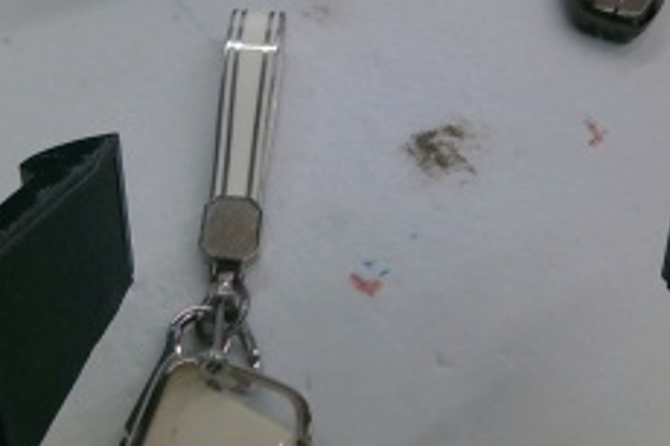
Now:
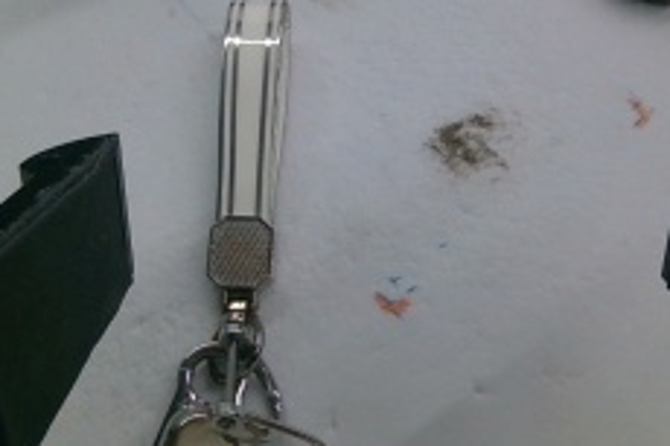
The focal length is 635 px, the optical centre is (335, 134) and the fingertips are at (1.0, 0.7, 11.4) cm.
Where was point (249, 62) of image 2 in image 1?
[248, 64]
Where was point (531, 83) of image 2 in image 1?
[499, 101]
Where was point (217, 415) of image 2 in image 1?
[206, 360]
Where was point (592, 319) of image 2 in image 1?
[545, 307]
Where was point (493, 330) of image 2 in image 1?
[457, 312]
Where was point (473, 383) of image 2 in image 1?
[436, 356]
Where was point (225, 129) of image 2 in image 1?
[223, 121]
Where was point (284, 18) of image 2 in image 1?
[281, 28]
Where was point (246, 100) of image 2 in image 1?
[243, 97]
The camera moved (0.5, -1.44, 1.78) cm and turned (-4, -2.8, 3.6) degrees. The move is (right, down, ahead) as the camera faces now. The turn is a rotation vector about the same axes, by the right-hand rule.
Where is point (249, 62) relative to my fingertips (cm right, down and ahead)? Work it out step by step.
Same point in image 1: (248, 64)
Lens distortion: small
With the camera's turn undone = (248, 64) rotated by (4, 2.8, -3.6) degrees = (273, 24)
Disparity in y = 24 - 62 = -38 px
Pixels from centre = 24 - 134 = -110 px
Depth = (focal length * move down - pixels from centre * move ahead) / disparity = (635 * (-1.44) - (-110) * 1.78) / (-38) = (-914.4 - (-195.8)) / (-38) = -718.6 / (-38) = 18.9 cm
Right of the camera = (x - centre x) * depth / focal length = (249 - 335) * 18.9 / 635 = -2.6 cm
Down from the camera = (y - centre y) * depth / focal length = (62 - 134) * 18.9 / 635 = -2.1 cm
From the fingertips = (right, down, depth) - fingertips = (-2.6, -2.1, 18.9) - (1.0, 0.7, 11.4) = (-3.6, -2.8, 7.5) cm
Between the fingers? no
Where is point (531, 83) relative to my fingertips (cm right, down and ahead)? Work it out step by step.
Same point in image 1: (499, 101)
Lens distortion: small
With the camera's turn undone = (499, 101) rotated by (4, 2.8, -3.6) degrees = (530, 44)
Disparity in y = 44 - 83 = -39 px
Pixels from centre = 44 - 134 = -90 px
Depth = (focal length * move down - pixels from centre * move ahead) / disparity = (635 * (-1.44) - (-90) * 1.78) / (-39) = (-914.4 - (-160.2)) / (-39) = -754.2 / (-39) = 19.3 cm
Right of the camera = (x - centre x) * depth / focal length = (531 - 335) * 19.3 / 635 = 6.0 cm
Down from the camera = (y - centre y) * depth / focal length = (83 - 134) * 19.3 / 635 = -1.6 cm
From the fingertips = (right, down, depth) - fingertips = (6.0, -1.6, 19.3) - (1.0, 0.7, 11.4) = (5.0, -2.3, 7.9) cm
Between the fingers? no
